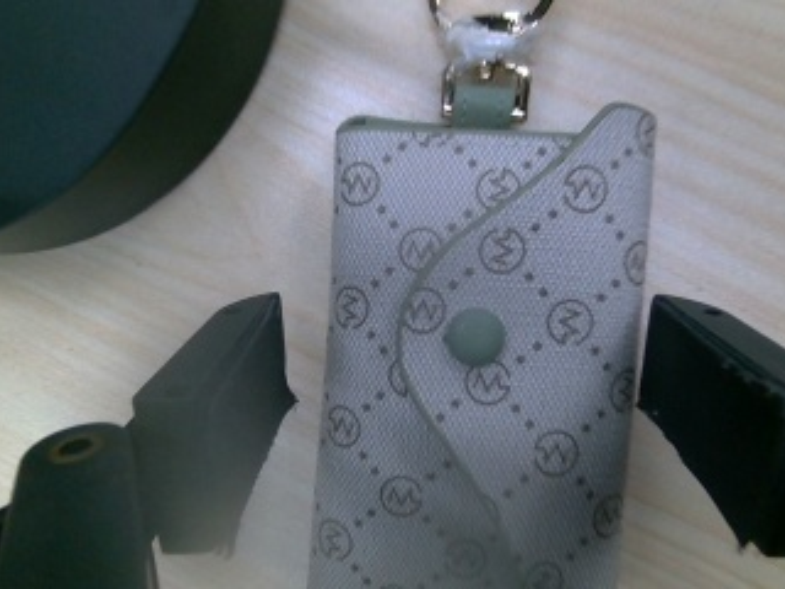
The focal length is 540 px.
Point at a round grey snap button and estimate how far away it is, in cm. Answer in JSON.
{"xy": [474, 334], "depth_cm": 9.5}
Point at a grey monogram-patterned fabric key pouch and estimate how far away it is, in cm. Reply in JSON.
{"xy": [486, 369], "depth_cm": 9.7}
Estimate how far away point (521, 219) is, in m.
0.095
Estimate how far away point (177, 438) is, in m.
0.064
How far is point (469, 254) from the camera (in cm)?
9.6
